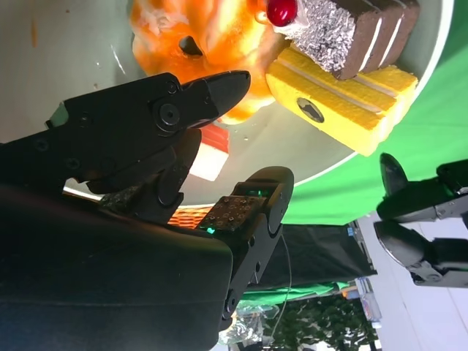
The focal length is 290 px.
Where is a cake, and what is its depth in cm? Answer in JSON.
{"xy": [358, 110], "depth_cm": 12.7}
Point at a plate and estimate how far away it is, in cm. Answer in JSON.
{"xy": [66, 49], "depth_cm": 15.7}
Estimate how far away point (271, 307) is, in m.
0.929
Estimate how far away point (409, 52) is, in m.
0.128
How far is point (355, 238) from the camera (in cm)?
107.0
